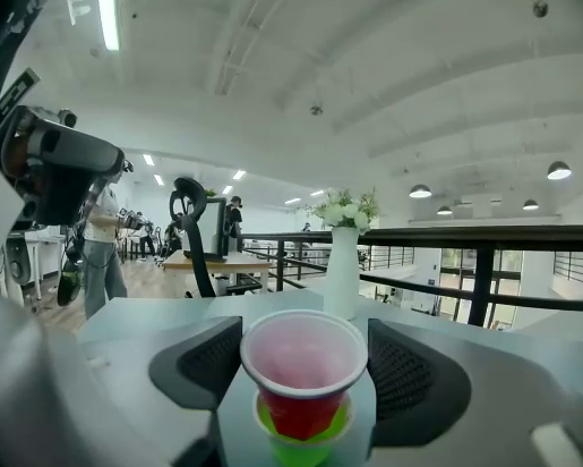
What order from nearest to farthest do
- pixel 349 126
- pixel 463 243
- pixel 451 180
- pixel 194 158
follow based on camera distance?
pixel 463 243 < pixel 194 158 < pixel 349 126 < pixel 451 180

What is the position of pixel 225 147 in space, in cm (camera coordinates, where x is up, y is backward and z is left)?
(149.5, -278.4, 116.7)

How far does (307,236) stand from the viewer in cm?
117.0

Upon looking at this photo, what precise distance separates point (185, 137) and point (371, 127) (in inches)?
144.11

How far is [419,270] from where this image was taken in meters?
5.475

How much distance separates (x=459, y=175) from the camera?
3.458 meters

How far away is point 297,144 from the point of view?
3.454 m

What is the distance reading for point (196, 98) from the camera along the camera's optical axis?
7.310 feet

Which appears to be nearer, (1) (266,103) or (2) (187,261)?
(2) (187,261)

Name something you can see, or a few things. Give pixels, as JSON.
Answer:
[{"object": "red cup", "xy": [301, 354]}, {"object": "green cup", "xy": [303, 450]}]

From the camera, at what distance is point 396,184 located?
5.215 m

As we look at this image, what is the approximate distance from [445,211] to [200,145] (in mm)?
6456

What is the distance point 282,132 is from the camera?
3198 mm

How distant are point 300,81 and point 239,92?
104.9cm

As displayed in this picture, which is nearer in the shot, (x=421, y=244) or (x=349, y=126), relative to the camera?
(x=421, y=244)

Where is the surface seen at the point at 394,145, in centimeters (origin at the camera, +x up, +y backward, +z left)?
(222.2, -358.2, -252.3)

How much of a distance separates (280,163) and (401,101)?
2653 millimetres

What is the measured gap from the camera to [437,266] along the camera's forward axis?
5.078 m
